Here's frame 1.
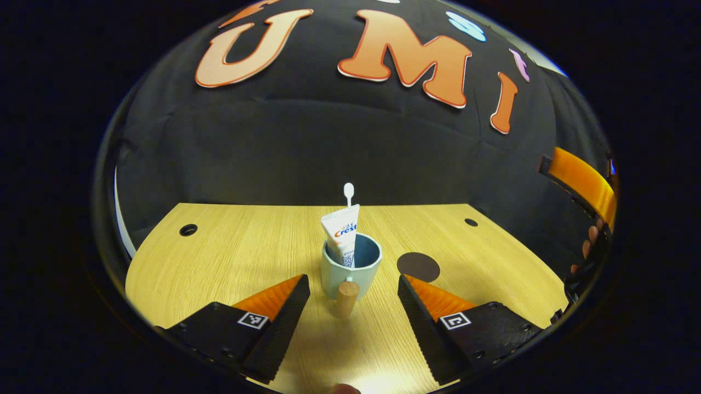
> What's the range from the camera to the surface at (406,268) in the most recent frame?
Approx. 328 mm.
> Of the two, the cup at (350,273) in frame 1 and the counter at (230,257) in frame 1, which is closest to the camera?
The cup.
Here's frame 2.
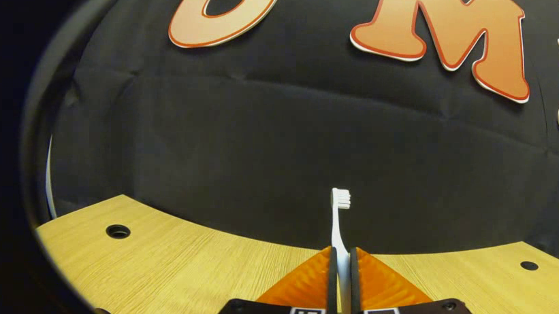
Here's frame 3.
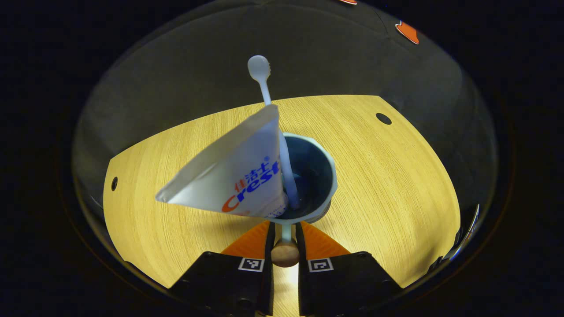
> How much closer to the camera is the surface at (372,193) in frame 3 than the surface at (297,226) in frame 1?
159 mm.
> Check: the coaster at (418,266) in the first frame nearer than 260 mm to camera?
No.
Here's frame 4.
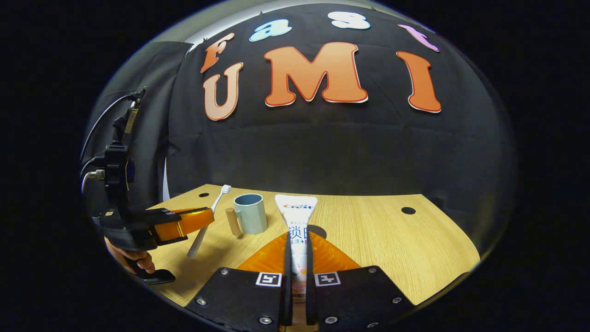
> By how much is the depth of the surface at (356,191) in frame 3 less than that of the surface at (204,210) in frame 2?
143 mm.
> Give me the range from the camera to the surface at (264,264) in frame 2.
Approx. 337 mm.
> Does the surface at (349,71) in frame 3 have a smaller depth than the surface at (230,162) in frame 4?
Yes.
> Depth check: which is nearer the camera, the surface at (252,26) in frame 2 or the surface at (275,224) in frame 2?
The surface at (252,26) in frame 2.
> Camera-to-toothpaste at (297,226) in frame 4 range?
Approx. 138 mm.
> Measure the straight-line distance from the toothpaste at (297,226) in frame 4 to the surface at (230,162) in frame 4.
Approx. 577 mm.
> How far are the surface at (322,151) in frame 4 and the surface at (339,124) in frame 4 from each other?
Approx. 112 mm.
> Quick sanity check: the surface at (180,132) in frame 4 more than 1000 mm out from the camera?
No.
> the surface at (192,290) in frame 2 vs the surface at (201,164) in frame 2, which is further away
The surface at (201,164) in frame 2.
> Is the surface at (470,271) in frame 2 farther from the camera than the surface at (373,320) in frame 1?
Yes.
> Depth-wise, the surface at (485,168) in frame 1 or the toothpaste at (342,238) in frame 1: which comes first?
The toothpaste at (342,238) in frame 1.
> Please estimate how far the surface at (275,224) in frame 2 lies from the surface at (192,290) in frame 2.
Approx. 205 mm.
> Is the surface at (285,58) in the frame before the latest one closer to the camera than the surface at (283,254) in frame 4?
No.
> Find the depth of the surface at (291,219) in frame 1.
Approx. 440 mm.
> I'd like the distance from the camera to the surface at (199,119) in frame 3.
Approx. 384 mm.
